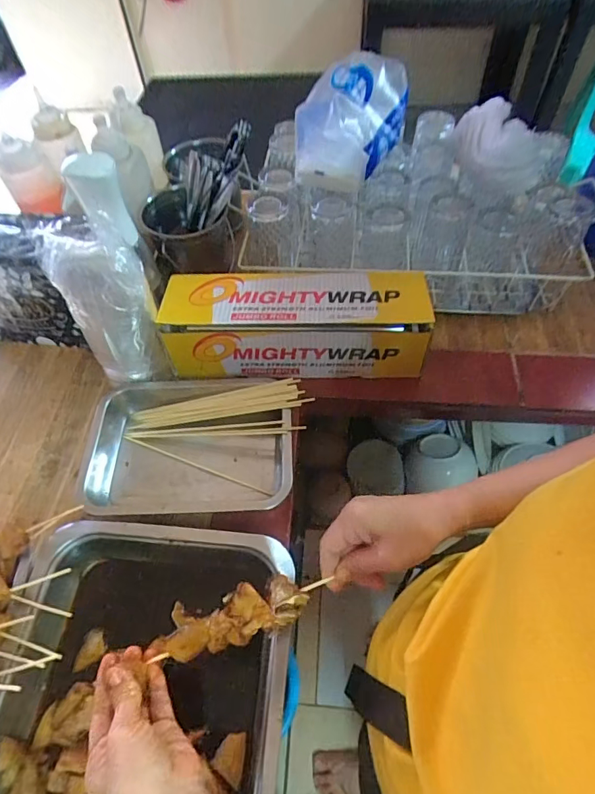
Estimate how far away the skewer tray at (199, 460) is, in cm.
59.5
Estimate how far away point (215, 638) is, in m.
0.39
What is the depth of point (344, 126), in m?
0.60
